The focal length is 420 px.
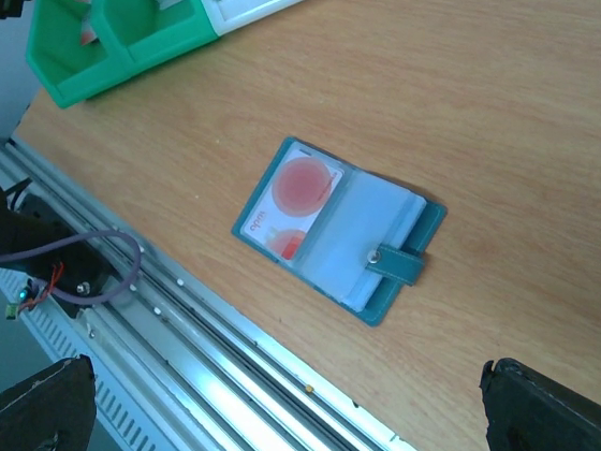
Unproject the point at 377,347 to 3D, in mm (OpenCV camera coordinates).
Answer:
(56, 89, 309)

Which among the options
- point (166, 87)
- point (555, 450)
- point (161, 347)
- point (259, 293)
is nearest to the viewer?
point (555, 450)

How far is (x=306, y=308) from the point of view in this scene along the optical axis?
1.116ft

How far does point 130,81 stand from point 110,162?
0.358 feet

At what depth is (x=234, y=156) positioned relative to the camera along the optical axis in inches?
16.29

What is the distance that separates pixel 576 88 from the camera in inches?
11.83

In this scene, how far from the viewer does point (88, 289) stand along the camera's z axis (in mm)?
435

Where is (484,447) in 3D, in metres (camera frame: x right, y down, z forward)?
(0.116, 0.140, 0.266)

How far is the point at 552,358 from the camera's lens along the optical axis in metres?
0.264

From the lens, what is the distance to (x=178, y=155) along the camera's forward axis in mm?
447

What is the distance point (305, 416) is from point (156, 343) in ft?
0.531

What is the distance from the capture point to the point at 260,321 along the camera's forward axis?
1.164 ft

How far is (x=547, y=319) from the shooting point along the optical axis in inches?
10.63

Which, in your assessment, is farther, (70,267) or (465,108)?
(70,267)

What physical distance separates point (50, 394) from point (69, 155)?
53.6cm

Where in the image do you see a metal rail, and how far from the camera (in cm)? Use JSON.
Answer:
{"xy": [265, 406], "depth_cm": 33.5}

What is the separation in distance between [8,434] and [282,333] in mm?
286

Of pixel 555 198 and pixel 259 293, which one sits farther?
pixel 259 293
